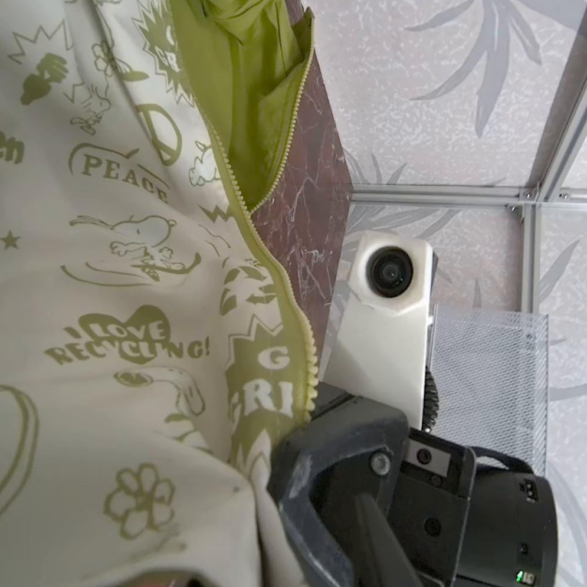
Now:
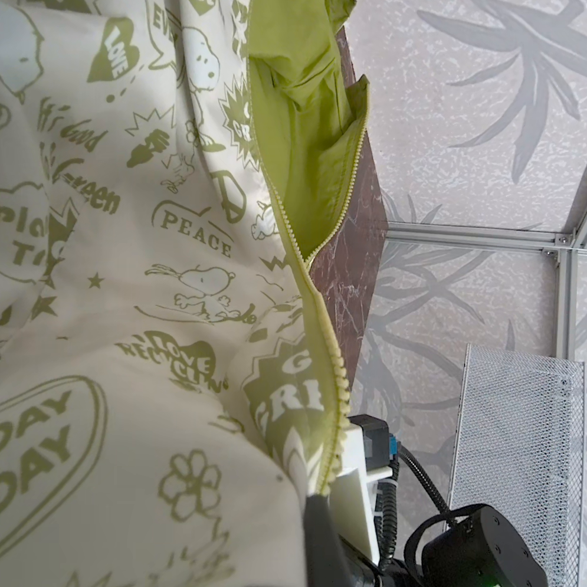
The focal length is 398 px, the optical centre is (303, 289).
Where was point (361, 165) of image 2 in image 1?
[314, 118]
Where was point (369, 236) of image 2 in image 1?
[332, 198]
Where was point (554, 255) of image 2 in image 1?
[518, 210]
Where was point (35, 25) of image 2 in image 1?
out of view
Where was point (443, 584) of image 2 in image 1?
moved
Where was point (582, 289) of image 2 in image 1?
[546, 243]
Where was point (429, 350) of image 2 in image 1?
hidden
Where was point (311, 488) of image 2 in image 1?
moved
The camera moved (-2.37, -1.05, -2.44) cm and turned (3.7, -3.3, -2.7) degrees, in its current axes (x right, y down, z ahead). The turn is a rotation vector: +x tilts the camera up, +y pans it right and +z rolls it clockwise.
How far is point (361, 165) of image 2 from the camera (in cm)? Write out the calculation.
Match in image 1: (314, 118)
Lens distortion: small, but non-square pixels can throw off triangulation
Depth by eye: about 66.5 cm
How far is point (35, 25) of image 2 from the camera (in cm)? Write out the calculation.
Match in image 1: out of view, so can't triangulate
Depth by eye: about 13.6 cm
